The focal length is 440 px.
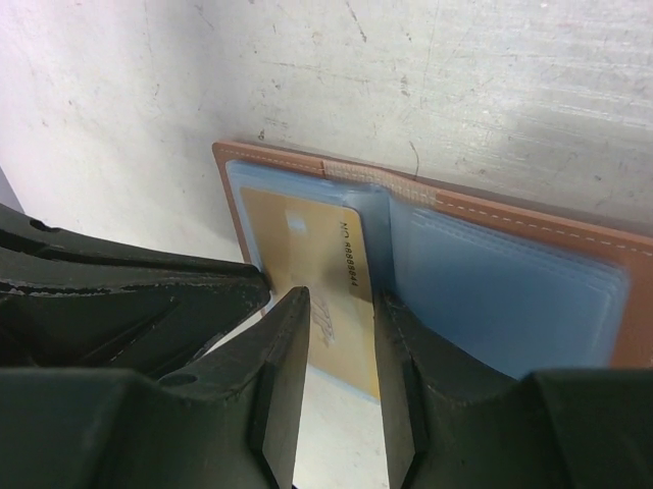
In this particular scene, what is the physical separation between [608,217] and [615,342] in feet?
0.10

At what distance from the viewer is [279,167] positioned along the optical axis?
161 millimetres

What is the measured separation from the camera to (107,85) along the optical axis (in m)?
0.23

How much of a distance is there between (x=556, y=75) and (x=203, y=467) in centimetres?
9.3

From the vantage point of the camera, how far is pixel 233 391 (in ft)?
0.20

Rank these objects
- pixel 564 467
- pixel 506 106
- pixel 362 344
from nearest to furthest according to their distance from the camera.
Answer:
1. pixel 564 467
2. pixel 506 106
3. pixel 362 344

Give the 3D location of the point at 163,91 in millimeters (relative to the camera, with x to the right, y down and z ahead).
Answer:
(-71, -67, 196)

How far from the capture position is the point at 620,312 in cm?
9.5

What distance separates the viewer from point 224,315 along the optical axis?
6.92 inches

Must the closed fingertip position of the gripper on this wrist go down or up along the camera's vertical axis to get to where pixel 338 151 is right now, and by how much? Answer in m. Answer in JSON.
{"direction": "up", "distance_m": 0.048}

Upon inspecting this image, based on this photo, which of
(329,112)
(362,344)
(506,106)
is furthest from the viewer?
(362,344)

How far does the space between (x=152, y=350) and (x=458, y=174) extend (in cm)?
12.6

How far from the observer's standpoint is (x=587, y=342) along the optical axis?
0.10 metres

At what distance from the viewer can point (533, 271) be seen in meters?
0.10

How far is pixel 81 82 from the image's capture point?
252 millimetres

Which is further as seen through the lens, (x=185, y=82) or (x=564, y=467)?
(x=185, y=82)

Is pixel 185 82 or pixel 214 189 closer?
pixel 185 82

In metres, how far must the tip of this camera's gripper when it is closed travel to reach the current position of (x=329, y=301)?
0.02

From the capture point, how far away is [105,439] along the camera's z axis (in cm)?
3.2

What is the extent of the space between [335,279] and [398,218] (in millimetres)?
38

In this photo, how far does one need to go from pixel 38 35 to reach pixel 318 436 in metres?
0.29

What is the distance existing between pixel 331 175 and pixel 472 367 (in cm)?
8.4

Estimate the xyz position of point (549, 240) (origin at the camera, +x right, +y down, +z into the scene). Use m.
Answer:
(0.053, -0.001, 0.102)

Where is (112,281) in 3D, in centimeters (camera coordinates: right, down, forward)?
(-6.9, 1.2, 14.7)

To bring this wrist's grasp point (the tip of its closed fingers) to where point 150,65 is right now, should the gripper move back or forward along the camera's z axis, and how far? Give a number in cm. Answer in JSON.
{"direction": "forward", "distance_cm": 4.4}

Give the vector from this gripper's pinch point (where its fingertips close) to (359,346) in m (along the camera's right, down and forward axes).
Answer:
(0.008, 0.021, 0.019)

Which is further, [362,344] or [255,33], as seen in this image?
[362,344]
